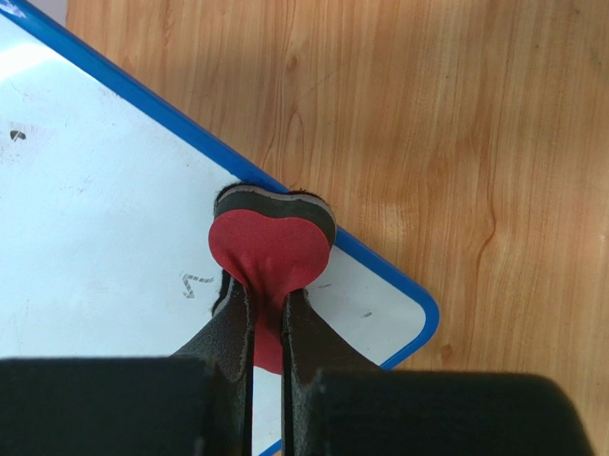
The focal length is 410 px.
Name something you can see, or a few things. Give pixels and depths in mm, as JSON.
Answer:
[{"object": "board", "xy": [52, 238], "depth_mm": 132}, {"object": "red heart-shaped eraser", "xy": [270, 249], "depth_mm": 119}]

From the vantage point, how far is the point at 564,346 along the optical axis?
0.551ft

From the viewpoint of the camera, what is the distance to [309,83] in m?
0.244

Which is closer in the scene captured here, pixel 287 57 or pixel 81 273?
pixel 81 273

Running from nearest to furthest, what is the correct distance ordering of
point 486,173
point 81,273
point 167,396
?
point 167,396, point 81,273, point 486,173

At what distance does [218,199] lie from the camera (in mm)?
134

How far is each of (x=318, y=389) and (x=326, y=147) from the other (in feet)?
0.667

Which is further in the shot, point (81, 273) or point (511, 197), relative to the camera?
point (511, 197)

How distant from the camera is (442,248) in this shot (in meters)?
0.197

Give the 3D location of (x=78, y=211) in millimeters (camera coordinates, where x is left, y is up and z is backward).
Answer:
(74, 5, -129)

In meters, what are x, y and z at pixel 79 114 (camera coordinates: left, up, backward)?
(0.066, 0.033, -0.115)

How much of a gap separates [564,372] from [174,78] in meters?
0.311

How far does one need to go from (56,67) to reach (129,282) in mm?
74

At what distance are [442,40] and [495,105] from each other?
1.67 inches

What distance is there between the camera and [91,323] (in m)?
0.149

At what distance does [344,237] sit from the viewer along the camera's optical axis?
0.145 metres

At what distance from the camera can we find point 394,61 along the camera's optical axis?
0.214m

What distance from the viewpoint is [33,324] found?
14.5 cm
